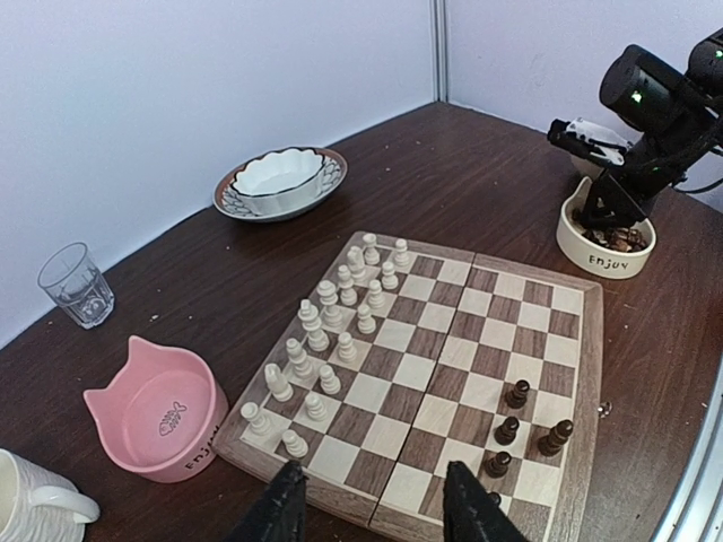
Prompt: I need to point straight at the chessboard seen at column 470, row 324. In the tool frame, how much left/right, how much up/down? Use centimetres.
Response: Right: 8.5 centimetres and down: 8.5 centimetres.

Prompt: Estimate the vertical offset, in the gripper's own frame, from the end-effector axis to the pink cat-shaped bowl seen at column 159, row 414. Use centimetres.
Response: Down: 15.6 centimetres.

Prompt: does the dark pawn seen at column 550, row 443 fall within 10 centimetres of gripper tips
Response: No.

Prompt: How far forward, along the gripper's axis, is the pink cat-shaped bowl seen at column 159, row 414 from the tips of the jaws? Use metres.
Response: 0.165 metres.

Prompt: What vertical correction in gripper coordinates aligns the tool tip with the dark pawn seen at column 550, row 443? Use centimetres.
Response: Down: 11.1 centimetres.

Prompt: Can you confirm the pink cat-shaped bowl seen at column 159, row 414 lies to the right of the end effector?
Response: No.

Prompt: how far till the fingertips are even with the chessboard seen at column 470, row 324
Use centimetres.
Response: 22.6 centimetres.

